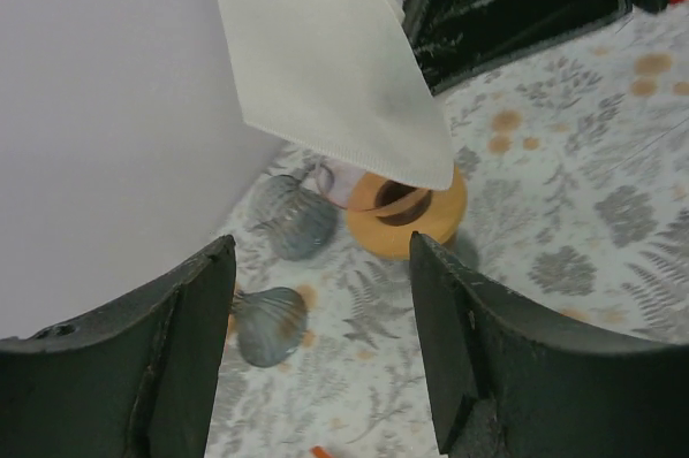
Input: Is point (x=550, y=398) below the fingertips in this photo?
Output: Yes.
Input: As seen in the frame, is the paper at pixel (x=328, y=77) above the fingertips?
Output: Yes.
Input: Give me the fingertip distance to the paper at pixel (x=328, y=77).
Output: 6.9 centimeters.
